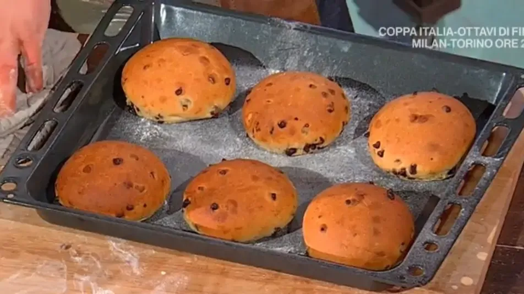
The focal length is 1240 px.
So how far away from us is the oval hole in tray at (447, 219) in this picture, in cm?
About 110.5 centimeters from the camera.
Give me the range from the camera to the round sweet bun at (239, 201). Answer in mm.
Maybe 1126 millimeters.
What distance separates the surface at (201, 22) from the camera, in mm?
I'd estimate 1307 millimeters.
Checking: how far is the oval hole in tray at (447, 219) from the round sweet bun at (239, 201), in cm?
That's roughly 18.7 centimeters.
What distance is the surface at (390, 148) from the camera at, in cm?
Looks like 117.8 centimeters.
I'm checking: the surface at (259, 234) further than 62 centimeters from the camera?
yes
